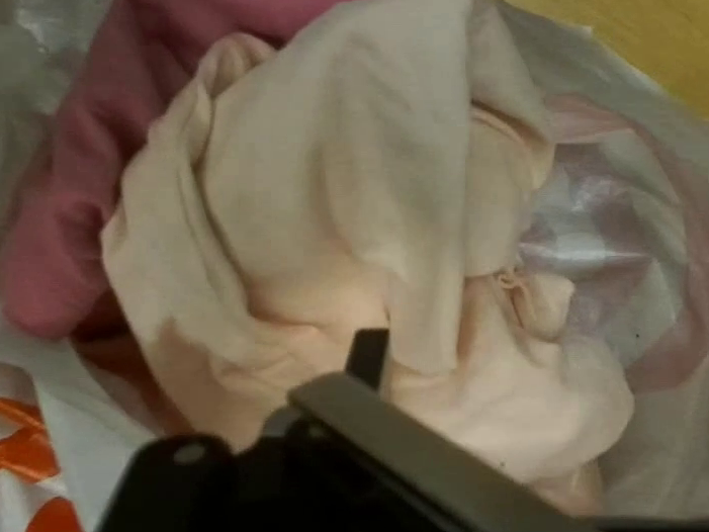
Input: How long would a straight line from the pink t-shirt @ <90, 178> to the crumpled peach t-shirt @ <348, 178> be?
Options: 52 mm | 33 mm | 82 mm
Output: 82 mm
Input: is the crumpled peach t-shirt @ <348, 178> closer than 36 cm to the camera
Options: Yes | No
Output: Yes
